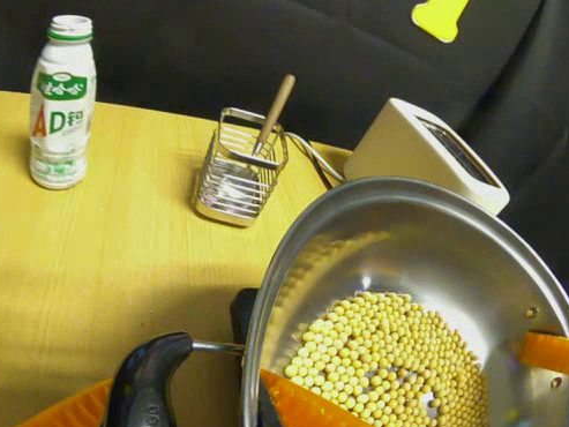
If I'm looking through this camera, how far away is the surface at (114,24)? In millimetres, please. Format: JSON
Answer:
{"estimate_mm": 476}
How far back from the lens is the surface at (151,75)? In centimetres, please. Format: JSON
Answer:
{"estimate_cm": 56.9}
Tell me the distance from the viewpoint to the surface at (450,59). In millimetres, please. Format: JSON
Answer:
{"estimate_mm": 738}
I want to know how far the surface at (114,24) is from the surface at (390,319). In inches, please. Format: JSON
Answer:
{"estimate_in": 23.3}
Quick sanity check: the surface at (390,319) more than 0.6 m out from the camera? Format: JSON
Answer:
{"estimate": false}
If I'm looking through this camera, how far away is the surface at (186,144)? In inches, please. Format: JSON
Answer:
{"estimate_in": 19.8}
